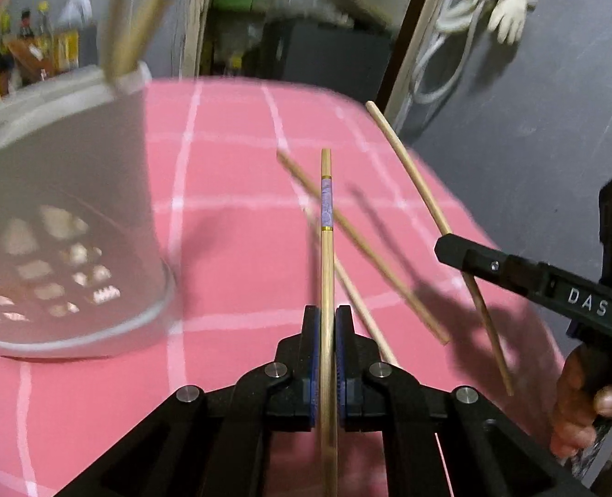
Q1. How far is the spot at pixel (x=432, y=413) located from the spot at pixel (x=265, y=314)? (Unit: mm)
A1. 118 mm

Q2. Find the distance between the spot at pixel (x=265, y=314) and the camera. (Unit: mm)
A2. 166 mm

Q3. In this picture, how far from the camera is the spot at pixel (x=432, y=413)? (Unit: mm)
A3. 64 mm

